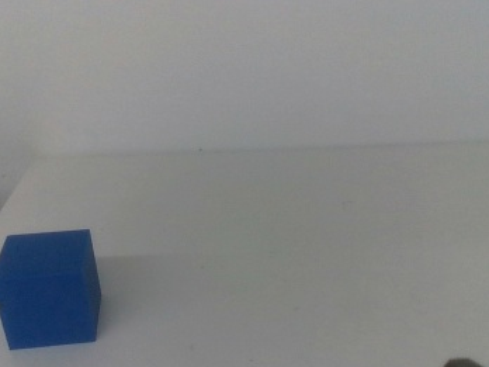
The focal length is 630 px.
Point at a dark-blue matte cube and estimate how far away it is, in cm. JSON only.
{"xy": [44, 280], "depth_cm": 36.2}
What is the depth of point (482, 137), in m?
0.622
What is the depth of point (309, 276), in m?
0.439
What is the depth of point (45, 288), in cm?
36.5
